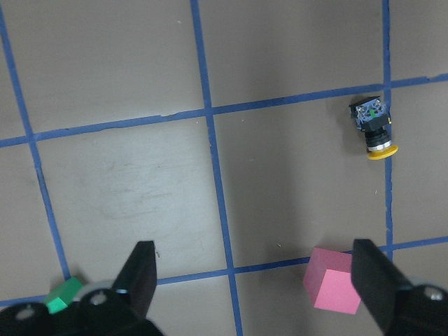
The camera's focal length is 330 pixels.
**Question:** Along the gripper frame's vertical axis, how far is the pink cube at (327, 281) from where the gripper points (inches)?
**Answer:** down 6.5 inches

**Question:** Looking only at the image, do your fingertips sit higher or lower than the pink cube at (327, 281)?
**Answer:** higher

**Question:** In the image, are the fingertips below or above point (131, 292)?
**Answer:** above

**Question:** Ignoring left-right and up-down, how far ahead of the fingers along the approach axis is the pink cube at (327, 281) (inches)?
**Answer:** 9.7 inches

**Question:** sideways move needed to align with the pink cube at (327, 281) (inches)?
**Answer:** right 4.4 inches

